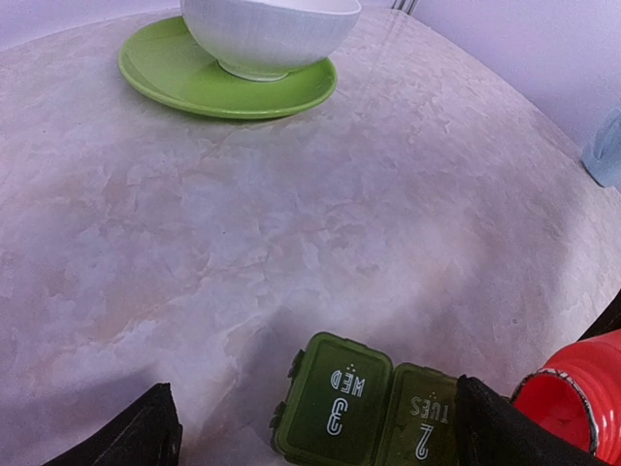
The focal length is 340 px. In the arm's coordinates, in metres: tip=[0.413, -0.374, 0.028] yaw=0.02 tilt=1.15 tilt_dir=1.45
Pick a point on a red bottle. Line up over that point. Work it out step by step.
Red bottle: pixel (572, 397)
Where the gripper would land: (315, 403)
Error right in the picture ≈ 0.059 m
Error up in the picture ≈ -0.013 m
Picture right, in the arm's axes = (cos(yaw), sin(yaw)) = (cos(0.02), sin(0.02)) = (1.000, 0.020)
Picture up, in the arm's axes = (-sin(yaw), cos(yaw)) = (-0.020, 1.000)
Move = error right × picture right + error up × picture up = 0.059 × (1.000, 0.020) + (-0.013) × (-0.020, 1.000) = (0.059, -0.012) m
Target = tip + move = (0.413, -0.374) + (0.059, -0.012) = (0.472, -0.386) m
Distance to move = √(0.059² + (-0.012)²) = 0.060 m
Lined up before moving (within 0.02 m)? 0.060 ≥ 0.02, so no
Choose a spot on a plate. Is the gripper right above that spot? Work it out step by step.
Plate: pixel (167, 67)
Where the gripper would land: (315, 403)
Error right in the picture ≈ -0.095 m
Error up in the picture ≈ 0.190 m
Picture right, in the arm's axes = (cos(yaw), sin(yaw)) = (cos(0.02), sin(0.02)) = (1.000, 0.020)
Picture up, in the arm's axes = (-sin(yaw), cos(yaw)) = (-0.020, 1.000)
Move = error right × picture right + error up × picture up = -0.095 × (1.000, 0.020) + 0.190 × (-0.020, 1.000) = (-0.099, 0.188) m
Target = tip + move = (0.413, -0.374) + (-0.099, 0.188) = (0.314, -0.186) m
Distance to move = √((-0.099)² + 0.188²) = 0.212 m
Lined up (within 0.02 m)? 0.212 ≥ 0.02, so no
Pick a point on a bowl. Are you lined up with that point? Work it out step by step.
Bowl: pixel (259, 39)
Where the gripper would land: (315, 403)
Error right in the picture ≈ -0.037 m
Error up in the picture ≈ 0.165 m
Picture right, in the arm's axes = (cos(yaw), sin(yaw)) = (cos(0.02), sin(0.02)) = (1.000, 0.020)
Picture up, in the arm's axes = (-sin(yaw), cos(yaw)) = (-0.020, 1.000)
Move = error right × picture right + error up × picture up = -0.037 × (1.000, 0.020) + 0.165 × (-0.020, 1.000) = (-0.040, 0.164) m
Target = tip + move = (0.413, -0.374) + (-0.040, 0.164) = (0.373, -0.210) m
Distance to move = √((-0.040)² + 0.164²) = 0.169 m
Lined up (within 0.02 m)? 0.169 ≥ 0.02, so no
